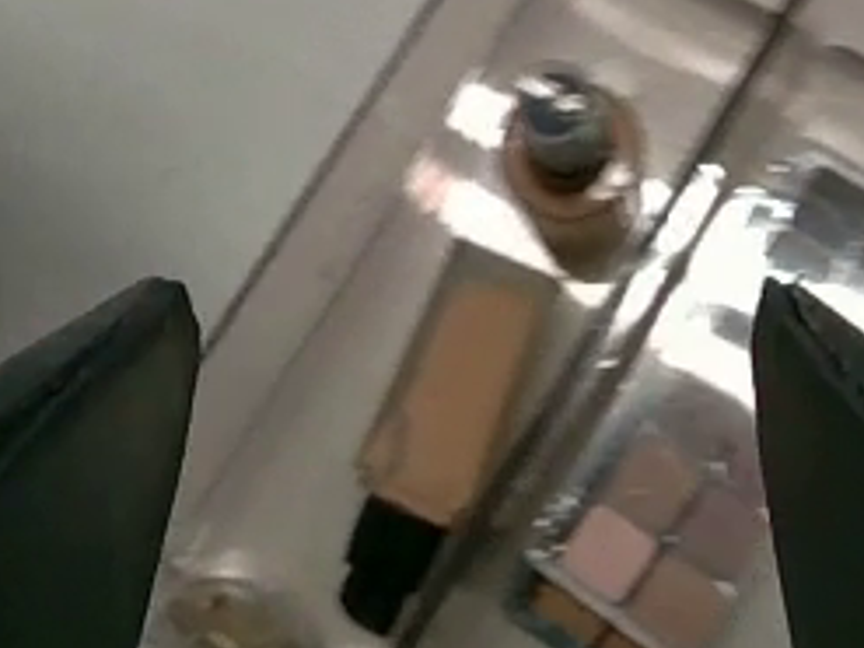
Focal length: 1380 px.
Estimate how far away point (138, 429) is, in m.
0.13
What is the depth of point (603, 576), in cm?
34.1
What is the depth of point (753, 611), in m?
0.35
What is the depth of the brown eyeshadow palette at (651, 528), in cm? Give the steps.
True size: about 4.7 cm
Edges: (581, 481), (740, 589)
Apparent size = sqrt((740 - 581)^2 + (589 - 481)^2) = 192 px
Depth = focal length * true size / apparent size = 1380 * 4.7 / 192 = 33.8 cm
